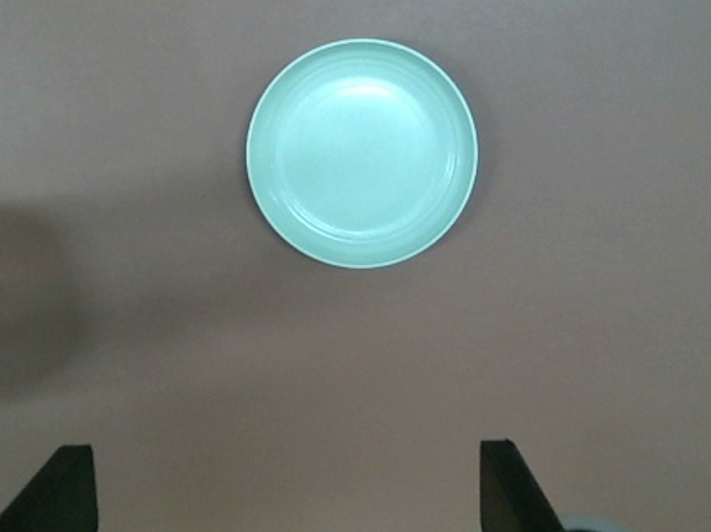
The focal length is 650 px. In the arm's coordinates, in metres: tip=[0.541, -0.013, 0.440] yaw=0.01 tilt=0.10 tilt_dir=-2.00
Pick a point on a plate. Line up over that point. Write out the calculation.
Plate: pixel (363, 139)
Where the gripper would land: (347, 165)
Offset right in the picture ≈ 0.014 m
Offset up in the picture ≈ 0.023 m
Picture right, in the arm's axes = (cos(yaw), sin(yaw)) = (cos(0.01), sin(0.01)) = (1.000, 0.010)
Picture up, in the arm's axes = (-sin(yaw), cos(yaw)) = (-0.010, 1.000)
Move = offset right × picture right + offset up × picture up = 0.014 × (1.000, 0.010) + 0.023 × (-0.010, 1.000) = (0.014, 0.023) m
Goal = tip + move = (0.541, -0.013) + (0.014, 0.023) = (0.555, 0.010) m
Distance to move = √(0.014² + 0.023²) = 0.027 m
Already lined up (within 0.02 m)? 0.027 ≥ 0.02, so no
